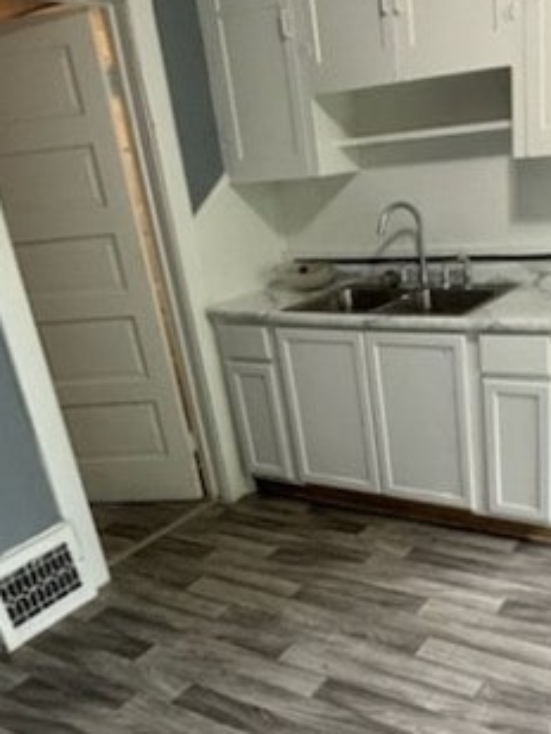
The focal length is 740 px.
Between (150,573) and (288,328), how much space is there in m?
1.09

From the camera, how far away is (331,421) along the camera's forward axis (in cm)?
297

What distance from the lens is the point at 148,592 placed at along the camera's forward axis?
107 inches

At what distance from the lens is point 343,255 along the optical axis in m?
3.42

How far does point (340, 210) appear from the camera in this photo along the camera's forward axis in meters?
3.39

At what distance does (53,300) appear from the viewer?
11.4ft

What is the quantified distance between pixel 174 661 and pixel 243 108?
2164 mm

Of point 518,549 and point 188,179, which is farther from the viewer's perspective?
point 188,179

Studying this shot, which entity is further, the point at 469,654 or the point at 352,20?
the point at 352,20

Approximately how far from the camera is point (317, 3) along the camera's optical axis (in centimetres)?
287

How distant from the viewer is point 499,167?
114 inches

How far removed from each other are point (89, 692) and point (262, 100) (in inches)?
89.7

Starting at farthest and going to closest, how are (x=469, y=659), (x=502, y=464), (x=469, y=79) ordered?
1. (x=469, y=79)
2. (x=502, y=464)
3. (x=469, y=659)

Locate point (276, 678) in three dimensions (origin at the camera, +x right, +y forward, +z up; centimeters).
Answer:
(1, 211, -94)

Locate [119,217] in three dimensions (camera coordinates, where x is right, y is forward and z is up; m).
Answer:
(-0.60, 3.25, 0.57)

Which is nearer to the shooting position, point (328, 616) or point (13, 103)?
point (328, 616)

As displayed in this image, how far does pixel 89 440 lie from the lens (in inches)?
141

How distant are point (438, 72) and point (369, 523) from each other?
1677 millimetres

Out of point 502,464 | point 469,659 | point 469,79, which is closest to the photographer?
point 469,659

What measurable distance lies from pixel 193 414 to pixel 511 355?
5.06 ft

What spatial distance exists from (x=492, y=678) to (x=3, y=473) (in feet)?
5.66

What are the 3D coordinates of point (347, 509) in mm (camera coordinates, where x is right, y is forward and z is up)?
(326, 3116, -631)

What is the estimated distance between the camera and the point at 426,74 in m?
2.67
